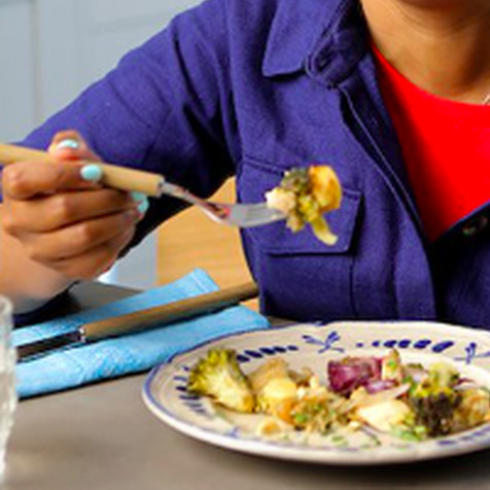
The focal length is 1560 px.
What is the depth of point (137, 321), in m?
1.235
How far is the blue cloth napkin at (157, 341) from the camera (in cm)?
121.2
